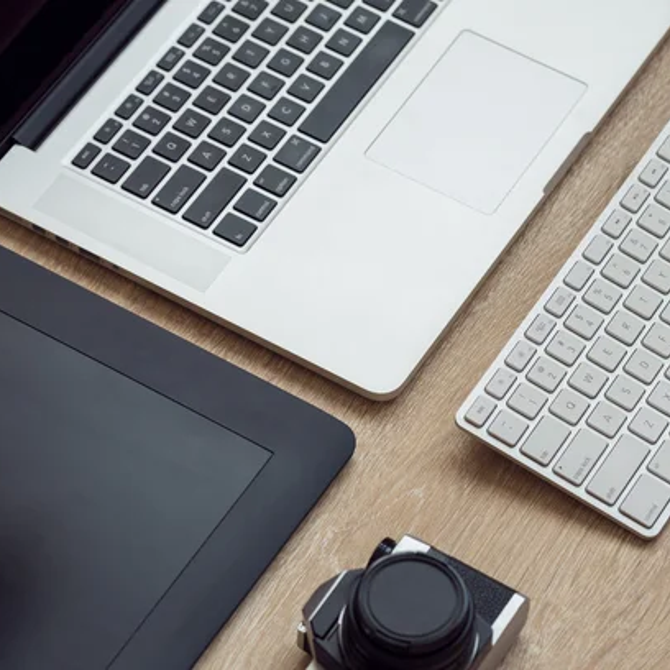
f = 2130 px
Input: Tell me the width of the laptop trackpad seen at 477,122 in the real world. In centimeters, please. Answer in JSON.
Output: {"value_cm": 11.0}
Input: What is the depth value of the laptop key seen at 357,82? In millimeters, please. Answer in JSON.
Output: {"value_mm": 1224}
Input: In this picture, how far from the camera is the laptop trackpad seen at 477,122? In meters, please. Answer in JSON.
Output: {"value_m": 1.213}
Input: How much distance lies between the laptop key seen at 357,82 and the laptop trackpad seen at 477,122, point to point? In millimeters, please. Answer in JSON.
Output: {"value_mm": 73}
